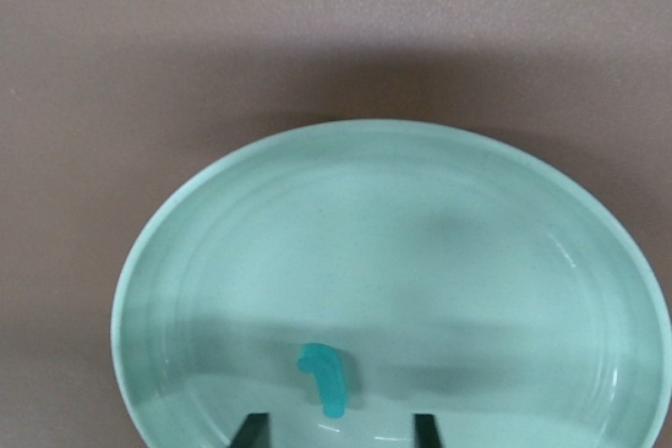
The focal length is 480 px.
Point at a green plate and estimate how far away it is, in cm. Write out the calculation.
Pixel: (391, 279)
Edge pixels: (116, 380), (655, 279)
Span in pixels = sqrt((655 - 116)^2 + (380 - 279)^2) = 548 px
True span: about 18.7 cm
Distance from the camera = focal length * true span / span in pixels = 480 * 18.7 / 548 = 16.4 cm
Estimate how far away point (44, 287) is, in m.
0.194
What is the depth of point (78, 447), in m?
0.232
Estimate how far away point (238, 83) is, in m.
0.154
